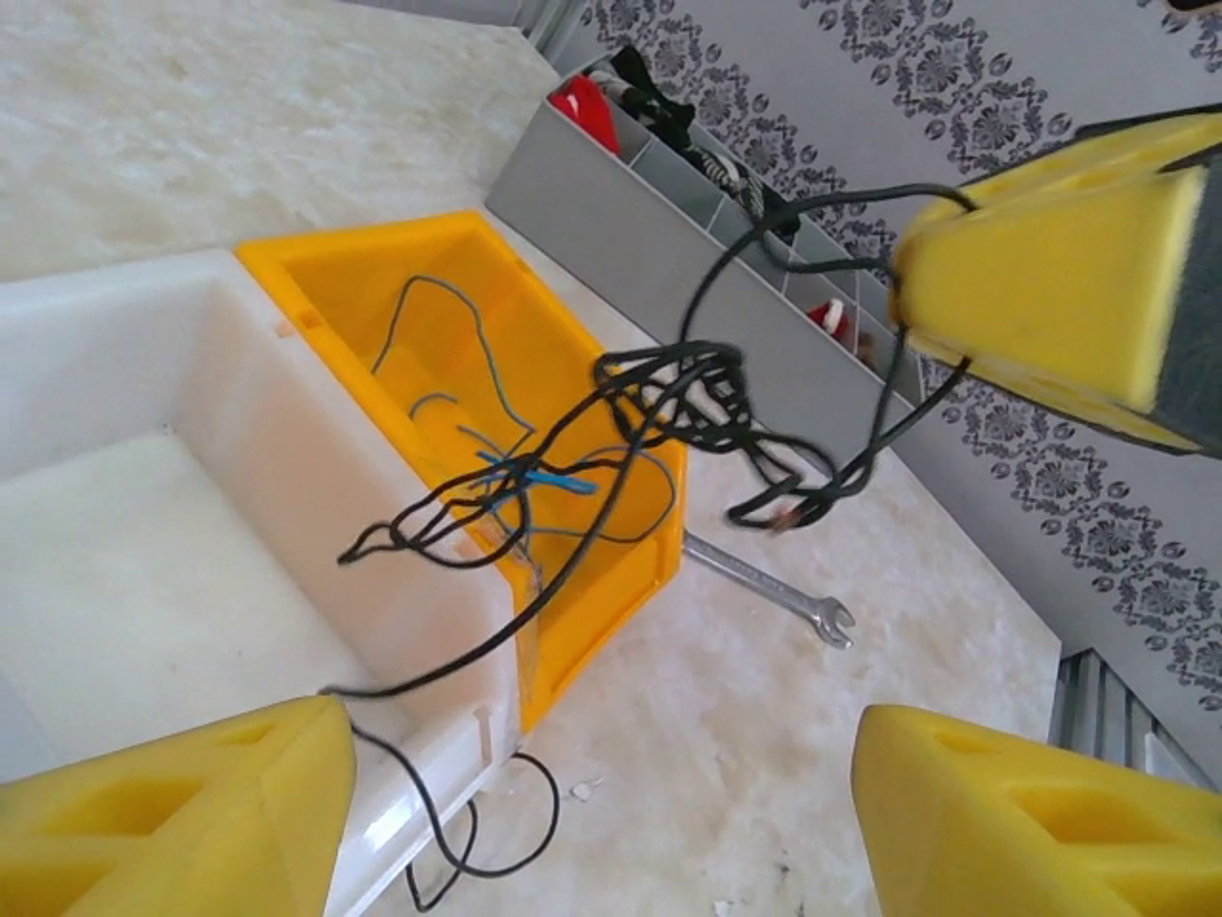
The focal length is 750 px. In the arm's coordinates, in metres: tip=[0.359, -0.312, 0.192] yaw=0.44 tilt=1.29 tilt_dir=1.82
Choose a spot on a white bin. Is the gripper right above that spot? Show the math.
White bin: pixel (134, 499)
Spot straight below the gripper: below the picture
Offset right in the picture: about -0.078 m
Offset up in the picture: about 0.125 m
Picture right, in the arm's axes = (cos(yaw), sin(yaw)) = (cos(0.44), sin(0.44)) = (0.905, 0.426)
Picture up, in the arm's axes = (-sin(yaw), cos(yaw)) = (-0.426, 0.905)
Move = offset right * picture right + offset up * picture up = -0.078 * (0.905, 0.426) + 0.125 * (-0.426, 0.905) = (-0.124, 0.080) m
New position = tip + move = (0.359, -0.312) + (-0.124, 0.080) = (0.235, -0.232) m
Distance to move = sqrt((-0.124)^2 + 0.080^2) = 0.148 m
Lined up (within 0.02 m)? 0.148 >= 0.02, so no
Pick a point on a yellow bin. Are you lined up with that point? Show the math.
Yellow bin: pixel (592, 593)
Spot straight below the gripper: below the picture
Offset right in the picture: about 0.081 m
Offset up in the picture: about 0.127 m
Picture right, in the arm's axes = (cos(yaw), sin(yaw)) = (cos(0.44), sin(0.44)) = (0.905, 0.426)
Picture up, in the arm's axes = (-sin(yaw), cos(yaw)) = (-0.426, 0.905)
Move = offset right * picture right + offset up * picture up = 0.081 * (0.905, 0.426) + 0.127 * (-0.426, 0.905) = (0.019, 0.149) m
New position = tip + move = (0.359, -0.312) + (0.019, 0.149) = (0.378, -0.163) m
Distance to move = sqrt(0.019^2 + 0.149^2) = 0.150 m
Lined up (within 0.02 m)? 0.150 >= 0.02, so no
